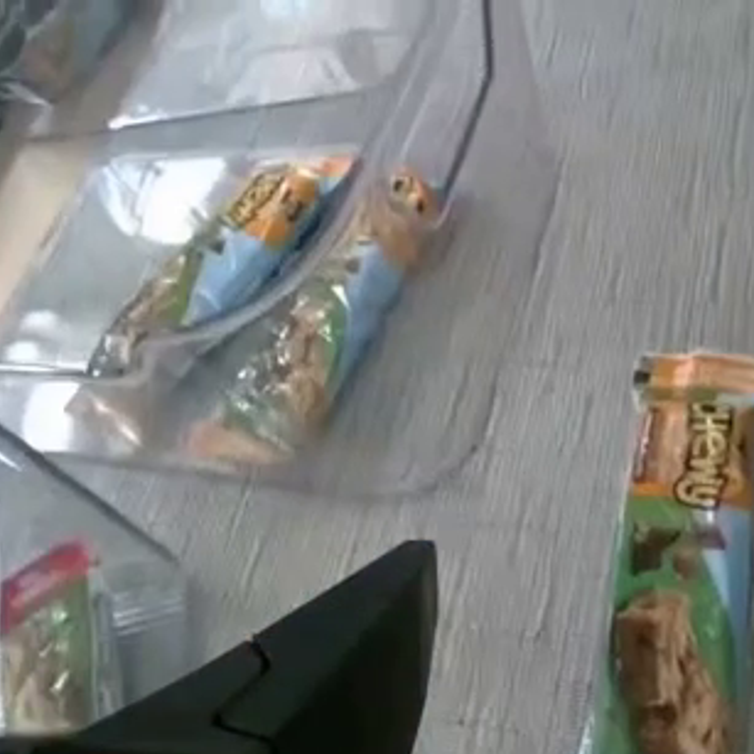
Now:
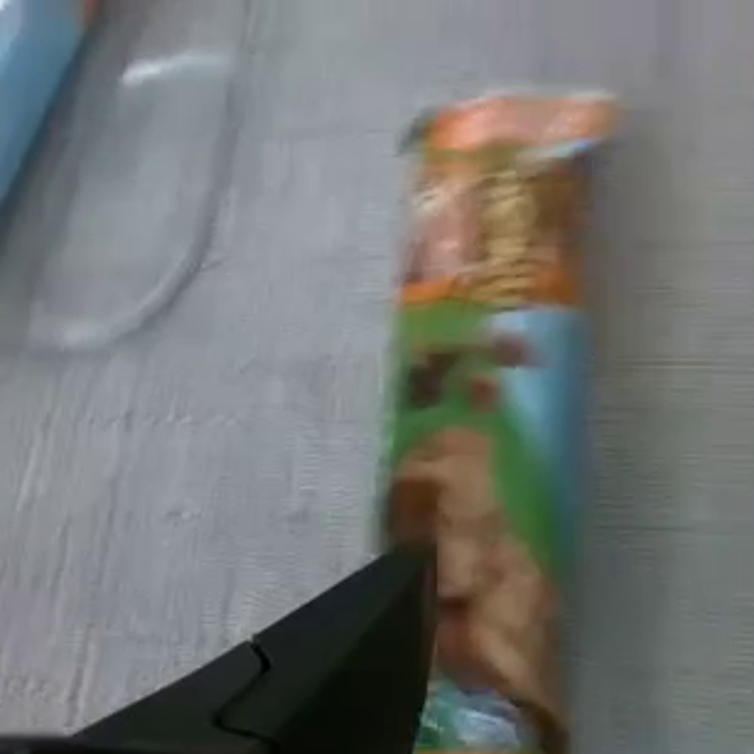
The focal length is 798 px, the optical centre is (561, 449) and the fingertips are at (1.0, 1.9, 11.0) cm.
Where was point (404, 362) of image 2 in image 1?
[629, 536]
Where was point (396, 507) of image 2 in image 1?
[621, 639]
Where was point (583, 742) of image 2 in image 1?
out of view
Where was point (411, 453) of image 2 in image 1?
[634, 601]
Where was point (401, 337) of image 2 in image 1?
[627, 519]
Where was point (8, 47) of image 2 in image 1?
[360, 283]
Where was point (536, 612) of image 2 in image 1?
[718, 724]
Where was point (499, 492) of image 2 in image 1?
[697, 636]
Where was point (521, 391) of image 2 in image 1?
[715, 567]
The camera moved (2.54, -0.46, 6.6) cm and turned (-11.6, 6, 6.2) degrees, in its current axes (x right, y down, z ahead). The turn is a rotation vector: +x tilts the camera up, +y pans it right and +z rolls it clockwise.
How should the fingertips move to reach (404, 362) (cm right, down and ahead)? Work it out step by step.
Same point in image 1: (629, 536)
Lens distortion: small
With the camera's turn undone = (629, 536) rotated by (11.6, -6, -6.2) degrees = (545, 371)
Parallax in x = 545 - 404 = 141 px
Pixels from centre = 545 - 561 = -16 px
Depth = (focal length * move right - pixels from centre * move ahead) / parallax = (798 * 2.54 - (-16) * 6.6) / 141 = (2026.92 - (-105.6)) / 141 = 2132.52 / 141 = 15.1 cm
Right of the camera = (x - centre x) * depth / focal length = (404 - 561) * 15.1 / 798 = -3.0 cm
Down from the camera = (y - centre y) * depth / focal length = (362 - 449) * 15.1 / 798 = -1.6 cm
Offset = (right, down, depth) - fingertips = (-3.0, -1.6, 15.1) - (1.0, 1.9, 11.0) = (-4.0, -3.5, 4.1) cm
Between the fingers? no
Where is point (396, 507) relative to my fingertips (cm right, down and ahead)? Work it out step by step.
Same point in image 1: (621, 639)
Lens distortion: small
With the camera's turn undone = (621, 639) rotated by (11.6, -6, -6.2) degrees = (548, 471)
Parallax in x = 548 - 396 = 152 px
Pixels from centre = 548 - 561 = -13 px
Depth = (focal length * move right - pixels from centre * move ahead) / parallax = (798 * 2.54 - (-13) * 6.6) / 152 = (2026.92 - (-85.8)) / 152 = 2112.72 / 152 = 13.9 cm
Right of the camera = (x - centre x) * depth / focal length = (396 - 561) * 13.9 / 798 = -2.9 cm
Down from the camera = (y - centre y) * depth / focal length = (507 - 449) * 13.9 / 798 = 1.0 cm
Offset = (right, down, depth) - fingertips = (-2.9, 1.0, 13.9) - (1.0, 1.9, 11.0) = (-3.9, -0.9, 2.9) cm
Between the fingers? no
